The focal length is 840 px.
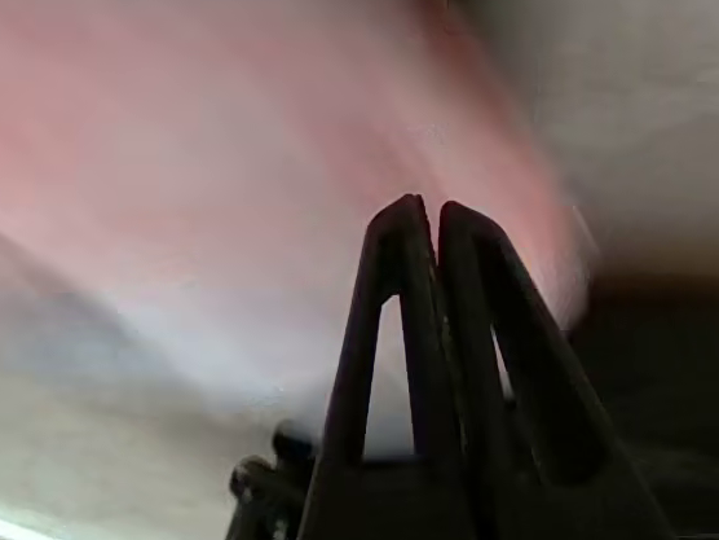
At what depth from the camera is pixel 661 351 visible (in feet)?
1.729

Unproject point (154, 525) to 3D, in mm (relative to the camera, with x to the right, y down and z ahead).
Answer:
(-249, 307, 1011)

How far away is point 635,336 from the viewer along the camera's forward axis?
54.3 centimetres

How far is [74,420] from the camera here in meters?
0.843

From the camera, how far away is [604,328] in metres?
0.556

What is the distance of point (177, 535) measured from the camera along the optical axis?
3.358ft

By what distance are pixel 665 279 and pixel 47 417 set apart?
60.5 centimetres

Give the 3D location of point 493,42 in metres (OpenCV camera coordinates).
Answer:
(0.076, -0.131, 0.475)

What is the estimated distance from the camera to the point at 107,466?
0.907m

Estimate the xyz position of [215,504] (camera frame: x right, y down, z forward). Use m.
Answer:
(-0.166, 0.267, 0.958)

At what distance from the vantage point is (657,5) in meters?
0.450

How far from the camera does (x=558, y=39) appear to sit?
471mm

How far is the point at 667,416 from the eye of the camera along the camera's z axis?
1.510ft
